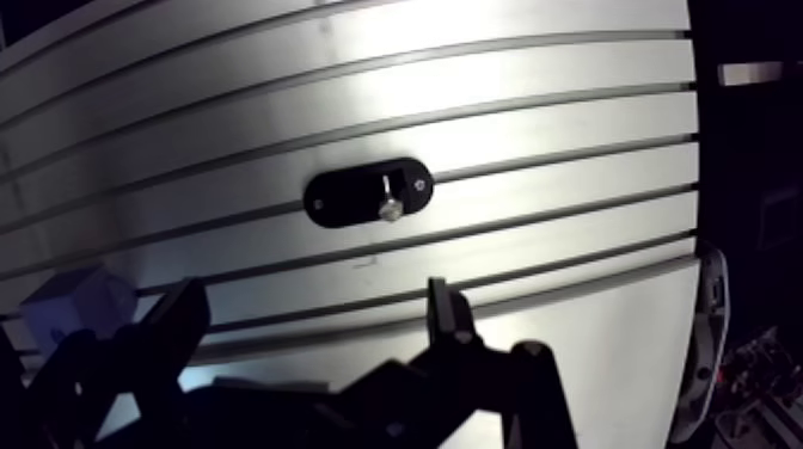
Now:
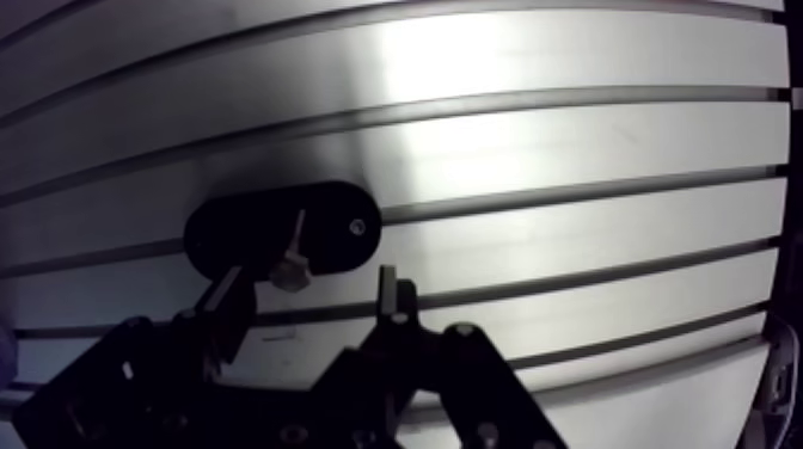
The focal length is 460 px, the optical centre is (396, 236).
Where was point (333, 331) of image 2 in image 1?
[401, 257]
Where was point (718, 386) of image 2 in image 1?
[665, 290]
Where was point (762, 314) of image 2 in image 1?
[693, 239]
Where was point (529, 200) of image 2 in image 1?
[521, 164]
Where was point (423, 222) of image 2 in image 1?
[456, 181]
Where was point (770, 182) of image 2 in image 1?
[686, 145]
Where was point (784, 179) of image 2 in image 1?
[696, 143]
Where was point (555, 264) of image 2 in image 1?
[540, 204]
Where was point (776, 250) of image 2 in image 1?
[696, 192]
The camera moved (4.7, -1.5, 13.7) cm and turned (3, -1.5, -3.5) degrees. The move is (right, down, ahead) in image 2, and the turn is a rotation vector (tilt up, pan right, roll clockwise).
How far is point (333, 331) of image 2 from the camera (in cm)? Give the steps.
In image 1: (401, 257)
Lens distortion: small
With the camera's turn undone = (401, 257) rotated by (-3, 1.5, 3.5) degrees = (411, 282)
Shift in x = 411 − 333 = 78 px
Pixels from centre = 411 − 396 = 15 px
Depth = (focal length × move right − pixels from centre × move ahead) ÷ shift = (460 × 4.7 − 15 × 13.7) ÷ 78 = (2162 − 205.5) ÷ 78 = 1956.5 ÷ 78 = 25.1 cm
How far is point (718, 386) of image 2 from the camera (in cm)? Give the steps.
In image 1: (665, 290)
Lens distortion: too large to triangulate
Depth ≈ 25.3 cm
